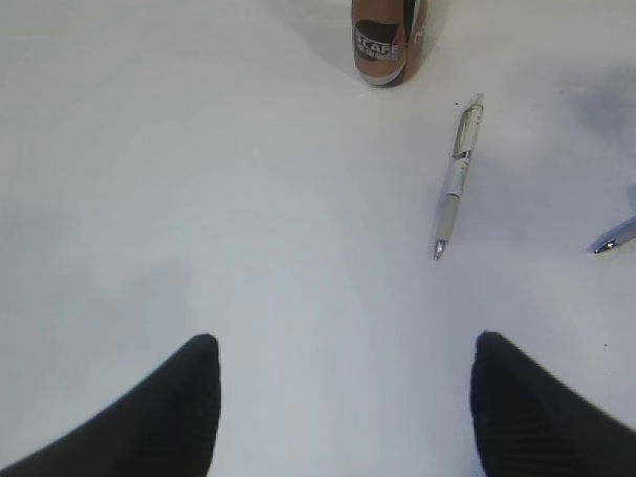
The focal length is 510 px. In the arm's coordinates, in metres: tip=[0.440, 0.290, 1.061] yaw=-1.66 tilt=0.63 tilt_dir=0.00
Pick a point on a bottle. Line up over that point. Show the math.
Bottle: pixel (388, 26)
Spot straight below the gripper: (362, 373)
Offset right in the picture ≈ 0.020 m
Offset up in the picture ≈ 0.241 m
Picture right, in the arm's axes = (cos(yaw), sin(yaw)) = (cos(-1.66), sin(-1.66)) = (-0.089, -0.996)
Picture up, in the arm's axes = (-sin(yaw), cos(yaw)) = (0.996, -0.089)
Move = offset right × picture right + offset up × picture up = 0.020 × (-0.089, -0.996) + 0.241 × (0.996, -0.089) = (0.238, -0.041) m
Target = tip + move = (0.440, 0.290) + (0.238, -0.041) = (0.678, 0.249) m
Length of the move = √(0.238² + (-0.041)²) = 0.242 m
Lined up already (within 0.02 m)? 0.242 ≥ 0.02, so no
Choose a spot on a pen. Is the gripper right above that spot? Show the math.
Pen: pixel (472, 117)
Spot straight below the gripper: (362, 373)
Offset right in the picture ≈ 0.091 m
Offset up in the picture ≈ 0.206 m
Picture right, in the arm's axes = (cos(yaw), sin(yaw)) = (cos(-1.66), sin(-1.66)) = (-0.089, -0.996)
Picture up, in the arm's axes = (-sin(yaw), cos(yaw)) = (0.996, -0.089)
Move = offset right × picture right + offset up × picture up = 0.091 × (-0.089, -0.996) + 0.206 × (0.996, -0.089) = (0.197, -0.109) m
Target = tip + move = (0.440, 0.290) + (0.197, -0.109) = (0.637, 0.181) m
Length of the move = √(0.197² + (-0.109)²) = 0.225 m
Lined up (within 0.02 m)? 0.225 ≥ 0.02, so no
